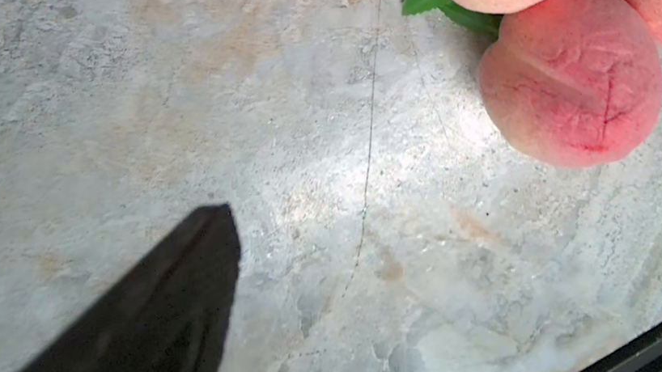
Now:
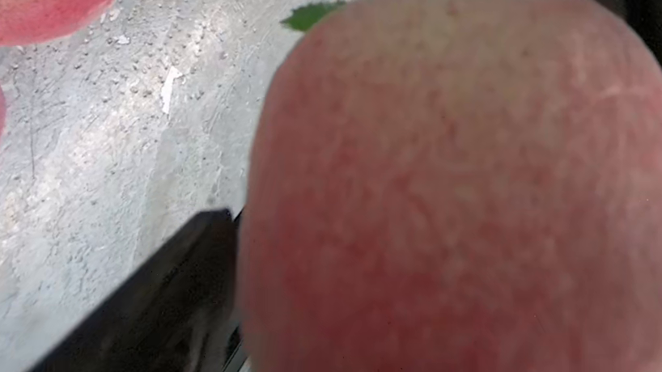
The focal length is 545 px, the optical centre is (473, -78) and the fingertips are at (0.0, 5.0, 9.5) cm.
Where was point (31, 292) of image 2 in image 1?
[580, 243]
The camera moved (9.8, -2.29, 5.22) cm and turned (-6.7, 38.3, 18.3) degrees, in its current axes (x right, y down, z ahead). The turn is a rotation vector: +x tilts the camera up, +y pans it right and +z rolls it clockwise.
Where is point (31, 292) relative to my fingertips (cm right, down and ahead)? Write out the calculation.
In image 1: (580, 243)
Lens distortion: small
With the camera's turn undone = (580, 243) rotated by (6.7, -38.3, -18.3) degrees = (296, 183)
Parallax in x = 296 - 31 = 265 px
Pixels from centre = 296 - 473 = -177 px
Depth = (focal length * move right - pixels from centre * move ahead) / parallax = (545 * 9.8 - (-177) * 5.22) / 265 = (5341 - (-923.94)) / 265 = 6264.94 / 265 = 23.6 cm
Right of the camera ~ -19.3 cm
Down from the camera ~ 15.1 cm
From the fingertips = (right, down, depth) - fingertips = (-19.3, 15.1, 23.6) - (0.0, 5.0, 9.5) = (-19.3, 10.1, 14.1) cm
Between the fingers? no
